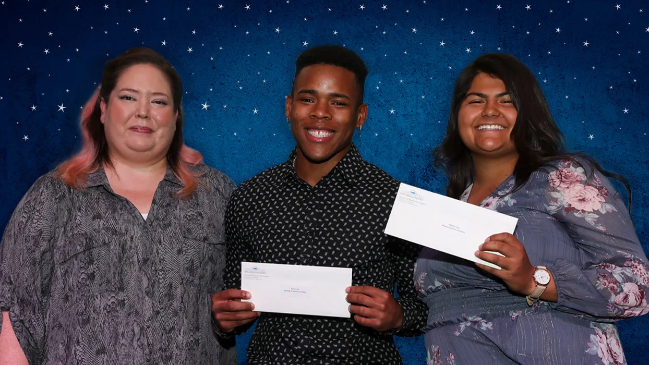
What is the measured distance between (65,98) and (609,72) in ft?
10.3

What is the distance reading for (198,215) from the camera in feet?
8.02

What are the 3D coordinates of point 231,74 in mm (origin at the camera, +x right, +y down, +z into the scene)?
(-555, -648, 3271)

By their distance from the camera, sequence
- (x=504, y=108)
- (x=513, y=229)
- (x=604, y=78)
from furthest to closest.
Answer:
(x=604, y=78) → (x=504, y=108) → (x=513, y=229)

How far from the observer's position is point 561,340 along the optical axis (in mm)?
1921

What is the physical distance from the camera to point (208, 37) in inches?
128

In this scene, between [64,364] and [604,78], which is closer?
[64,364]

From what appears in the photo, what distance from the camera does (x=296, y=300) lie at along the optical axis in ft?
6.71

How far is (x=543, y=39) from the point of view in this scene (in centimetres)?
305

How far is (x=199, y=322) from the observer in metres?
2.38

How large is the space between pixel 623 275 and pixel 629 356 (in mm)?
1589

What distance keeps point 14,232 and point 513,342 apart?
1.99 m

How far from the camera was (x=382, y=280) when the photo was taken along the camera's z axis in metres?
2.28

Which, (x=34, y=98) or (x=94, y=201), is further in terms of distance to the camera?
(x=34, y=98)

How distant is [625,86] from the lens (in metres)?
3.00

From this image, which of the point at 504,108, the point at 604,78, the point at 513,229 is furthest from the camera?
the point at 604,78

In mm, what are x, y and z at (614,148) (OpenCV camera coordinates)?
(1614, -187, 3043)

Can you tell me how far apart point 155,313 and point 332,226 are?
826mm

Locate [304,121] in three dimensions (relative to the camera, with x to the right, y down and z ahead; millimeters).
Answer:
(-82, -255, 2295)

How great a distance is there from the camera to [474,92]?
226 cm

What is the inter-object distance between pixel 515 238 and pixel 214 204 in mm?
1344

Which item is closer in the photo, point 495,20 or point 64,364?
point 64,364

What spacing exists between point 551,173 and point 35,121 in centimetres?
292
